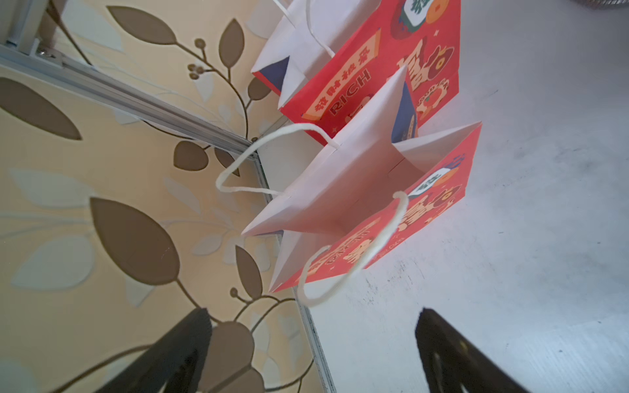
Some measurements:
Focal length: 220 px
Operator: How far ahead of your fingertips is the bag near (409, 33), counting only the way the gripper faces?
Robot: 21.9 cm.
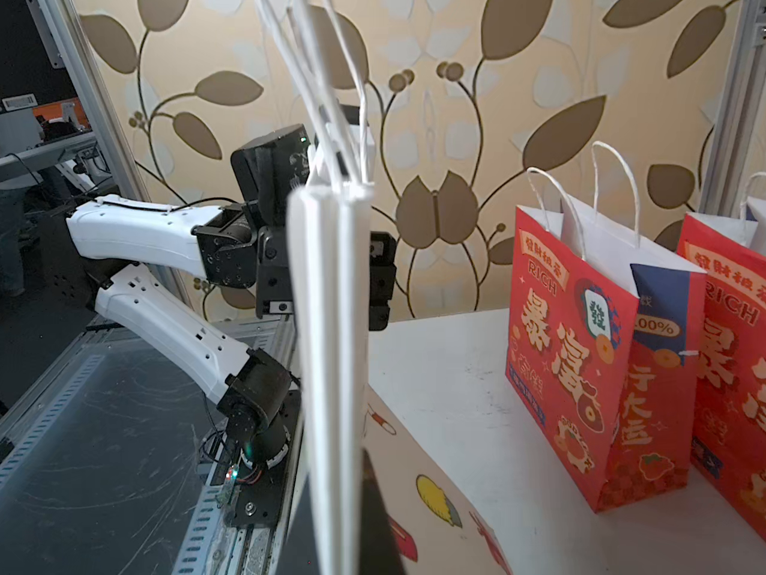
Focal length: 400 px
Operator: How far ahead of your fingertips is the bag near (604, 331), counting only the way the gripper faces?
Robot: 24.7 cm.
